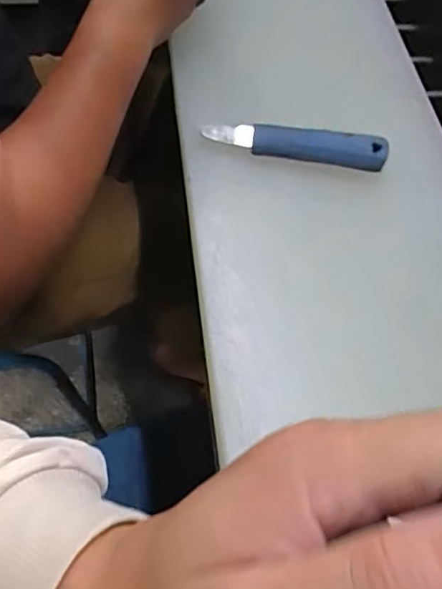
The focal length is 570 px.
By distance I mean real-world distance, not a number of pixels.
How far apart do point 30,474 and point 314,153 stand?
360 millimetres

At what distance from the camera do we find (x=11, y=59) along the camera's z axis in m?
0.463

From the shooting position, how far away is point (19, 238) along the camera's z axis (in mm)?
339

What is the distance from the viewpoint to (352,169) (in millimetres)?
486

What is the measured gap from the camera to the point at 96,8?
420mm

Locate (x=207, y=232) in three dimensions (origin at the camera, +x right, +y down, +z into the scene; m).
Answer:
(-0.011, -0.048, 0.443)

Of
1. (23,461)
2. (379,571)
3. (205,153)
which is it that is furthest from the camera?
(205,153)

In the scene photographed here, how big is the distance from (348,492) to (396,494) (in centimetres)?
1.2

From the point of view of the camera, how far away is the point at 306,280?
1.439ft

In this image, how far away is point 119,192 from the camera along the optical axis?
2.277 feet

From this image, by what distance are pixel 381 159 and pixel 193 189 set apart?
0.526ft

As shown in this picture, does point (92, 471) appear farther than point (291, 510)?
Yes

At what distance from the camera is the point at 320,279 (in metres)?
0.442

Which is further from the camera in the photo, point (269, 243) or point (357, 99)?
point (357, 99)

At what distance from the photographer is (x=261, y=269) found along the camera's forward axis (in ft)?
1.417

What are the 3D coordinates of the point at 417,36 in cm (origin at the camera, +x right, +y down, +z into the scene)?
(24.5, -32.3, 72.1)

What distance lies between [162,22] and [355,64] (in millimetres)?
272

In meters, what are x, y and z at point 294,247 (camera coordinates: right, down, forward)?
(0.057, -0.037, 0.446)

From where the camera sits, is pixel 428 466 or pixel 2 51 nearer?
pixel 428 466

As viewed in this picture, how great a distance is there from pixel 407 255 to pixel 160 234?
400 mm

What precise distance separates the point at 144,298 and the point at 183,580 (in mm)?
691

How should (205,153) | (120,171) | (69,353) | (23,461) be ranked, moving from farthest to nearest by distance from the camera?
(69,353), (120,171), (205,153), (23,461)

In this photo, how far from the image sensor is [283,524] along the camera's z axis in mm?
145
